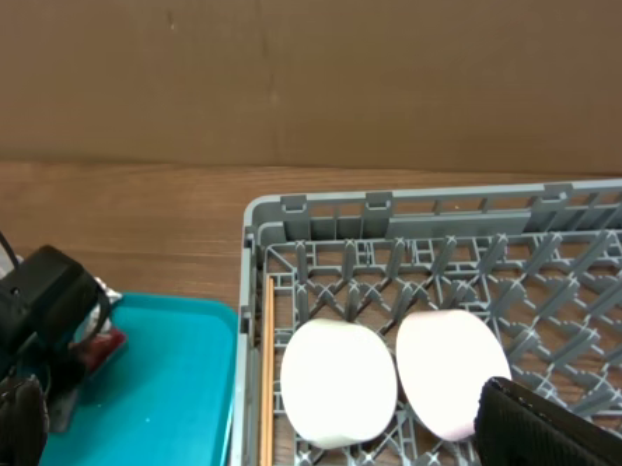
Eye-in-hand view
In camera coordinates, pixel (44, 86) has a depth of 58.5 cm.
Pixel (591, 53) lies at roughly 50.3 cm from the camera.
The estimated depth of pixel (76, 372) from the camera is 41.5 cm.
A straight line from pixel (591, 53) to pixel (279, 11) would be 32.7 cm long.
Pixel (44, 86) and pixel (76, 372) sit about 40.4 cm from each other.
Between pixel (391, 135) and pixel (233, 37), the one more in the foreground is pixel (233, 37).
From the viewpoint of this photo, pixel (408, 356) is 41.3 cm away.
